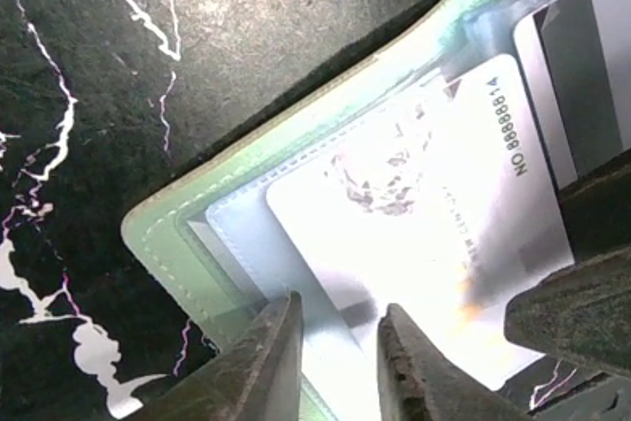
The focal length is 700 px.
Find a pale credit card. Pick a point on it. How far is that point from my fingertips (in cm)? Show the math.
Where the fingertips would meet: pixel (334, 307), depth ≈ 14.9 cm
Pale credit card: pixel (417, 213), depth ≈ 14.8 cm
Forward = object depth - fingertip depth = 14.8 - 14.9 = -0.1 cm
Right of the fingertips ≈ 1.7 cm
Down from the fingertips ≈ -2.0 cm
Straight-line distance = sqrt(forward^2 + right^2 + down^2) = sqrt((-0.1)^2 + 1.7^2 + (-2.0)^2) = 2.6 cm
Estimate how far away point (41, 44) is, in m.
0.107
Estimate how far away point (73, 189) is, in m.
0.120
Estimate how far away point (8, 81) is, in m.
0.107
